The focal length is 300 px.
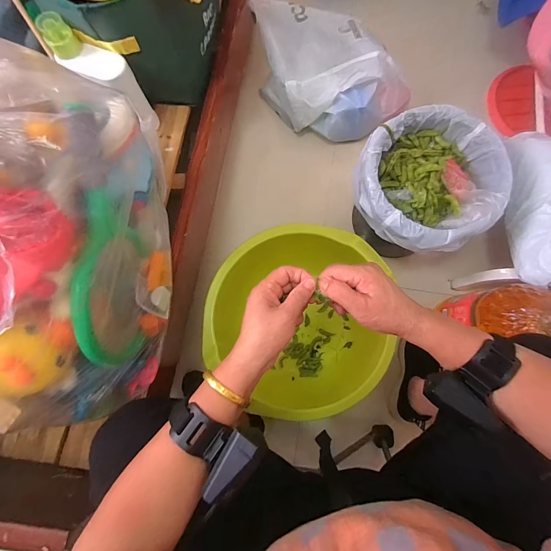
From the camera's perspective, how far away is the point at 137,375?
21.24 inches

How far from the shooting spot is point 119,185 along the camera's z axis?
0.43m

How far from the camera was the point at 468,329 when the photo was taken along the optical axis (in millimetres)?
318

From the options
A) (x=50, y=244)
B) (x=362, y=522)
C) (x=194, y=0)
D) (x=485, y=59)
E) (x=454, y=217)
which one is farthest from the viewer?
(x=485, y=59)

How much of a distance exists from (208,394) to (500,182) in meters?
0.67

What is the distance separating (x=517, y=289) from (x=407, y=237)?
0.747 ft

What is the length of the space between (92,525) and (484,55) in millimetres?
1575

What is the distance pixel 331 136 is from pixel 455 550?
86.8 cm

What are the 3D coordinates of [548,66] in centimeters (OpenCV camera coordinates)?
(57.2, -43.8, 61.8)

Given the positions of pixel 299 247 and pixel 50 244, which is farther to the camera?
pixel 299 247

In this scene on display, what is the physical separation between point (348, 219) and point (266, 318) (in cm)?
62.5

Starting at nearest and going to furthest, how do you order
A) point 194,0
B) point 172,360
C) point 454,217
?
point 194,0 → point 454,217 → point 172,360

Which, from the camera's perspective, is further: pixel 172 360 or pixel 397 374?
pixel 397 374

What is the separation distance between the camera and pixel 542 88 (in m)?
0.74

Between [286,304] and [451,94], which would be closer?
[286,304]

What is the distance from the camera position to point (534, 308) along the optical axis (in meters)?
0.53

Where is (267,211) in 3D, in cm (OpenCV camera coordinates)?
(-2.2, -18.9, 90.1)

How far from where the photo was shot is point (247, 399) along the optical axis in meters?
0.32

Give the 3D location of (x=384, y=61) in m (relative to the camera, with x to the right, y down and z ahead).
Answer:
(0.279, -0.546, 0.769)

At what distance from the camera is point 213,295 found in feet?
2.11

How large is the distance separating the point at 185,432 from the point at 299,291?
17.8 centimetres

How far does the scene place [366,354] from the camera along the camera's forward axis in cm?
76.4

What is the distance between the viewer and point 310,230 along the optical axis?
2.212 feet
